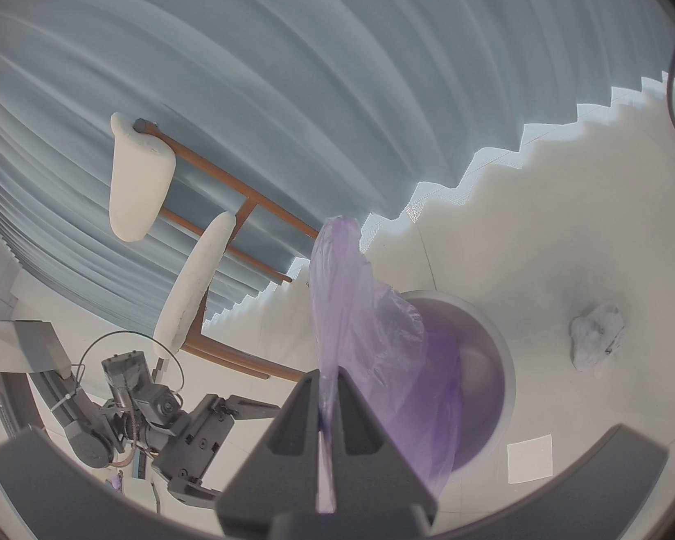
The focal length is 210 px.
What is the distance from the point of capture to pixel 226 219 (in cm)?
44.1

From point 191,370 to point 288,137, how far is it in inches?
72.61

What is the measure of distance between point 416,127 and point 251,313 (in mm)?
1089

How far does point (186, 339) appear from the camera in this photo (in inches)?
11.76

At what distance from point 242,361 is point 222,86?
0.63 metres

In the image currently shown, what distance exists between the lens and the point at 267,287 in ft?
3.40

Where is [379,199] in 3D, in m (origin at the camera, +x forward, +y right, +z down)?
(0.586, 0.122, -0.202)

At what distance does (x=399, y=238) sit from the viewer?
2.157ft

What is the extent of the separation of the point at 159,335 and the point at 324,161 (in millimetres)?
566

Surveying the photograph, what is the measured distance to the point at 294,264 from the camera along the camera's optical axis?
0.95m

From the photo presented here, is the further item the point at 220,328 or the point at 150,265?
the point at 220,328

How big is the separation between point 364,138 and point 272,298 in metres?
0.80

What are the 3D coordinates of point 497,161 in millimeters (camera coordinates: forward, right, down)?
(510, 490, -324)

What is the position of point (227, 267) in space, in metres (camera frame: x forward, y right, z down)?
(0.867, -0.484, -0.011)

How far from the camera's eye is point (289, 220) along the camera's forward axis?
1.955 feet

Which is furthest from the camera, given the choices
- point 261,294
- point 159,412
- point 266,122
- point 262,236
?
point 261,294

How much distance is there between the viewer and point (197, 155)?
1.346ft

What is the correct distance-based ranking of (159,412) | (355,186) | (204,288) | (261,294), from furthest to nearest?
(261,294), (355,186), (204,288), (159,412)

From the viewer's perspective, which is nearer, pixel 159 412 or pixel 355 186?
pixel 159 412

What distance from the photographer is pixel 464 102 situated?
40.8cm

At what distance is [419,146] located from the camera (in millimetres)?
487

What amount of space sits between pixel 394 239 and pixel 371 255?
0.09m

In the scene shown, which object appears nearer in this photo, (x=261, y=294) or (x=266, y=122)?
(x=266, y=122)
